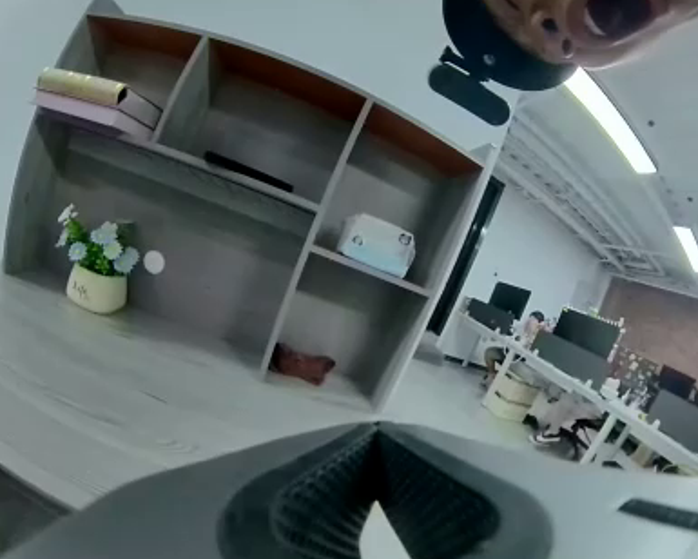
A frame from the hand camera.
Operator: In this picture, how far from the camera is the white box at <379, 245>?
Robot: About 50.1 cm
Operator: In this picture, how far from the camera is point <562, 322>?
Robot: About 212.7 cm
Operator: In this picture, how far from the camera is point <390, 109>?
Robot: About 42.6 cm
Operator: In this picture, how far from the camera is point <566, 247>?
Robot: About 378.5 cm
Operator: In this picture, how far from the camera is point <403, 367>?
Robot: About 52.5 cm
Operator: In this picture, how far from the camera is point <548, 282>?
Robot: About 385.2 cm
